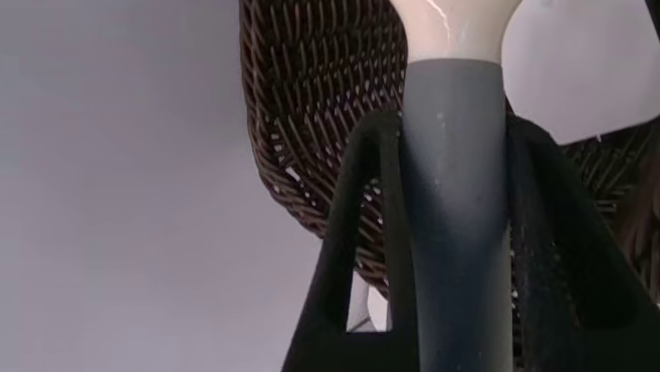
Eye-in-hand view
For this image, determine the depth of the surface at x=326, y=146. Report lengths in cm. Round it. 33
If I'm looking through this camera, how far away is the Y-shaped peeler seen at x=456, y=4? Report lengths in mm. 115
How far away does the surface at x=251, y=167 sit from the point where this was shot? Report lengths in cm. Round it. 36
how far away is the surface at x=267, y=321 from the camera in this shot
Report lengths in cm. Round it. 46
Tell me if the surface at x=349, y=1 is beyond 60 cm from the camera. No
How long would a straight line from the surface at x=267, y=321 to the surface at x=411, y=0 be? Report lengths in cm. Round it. 37
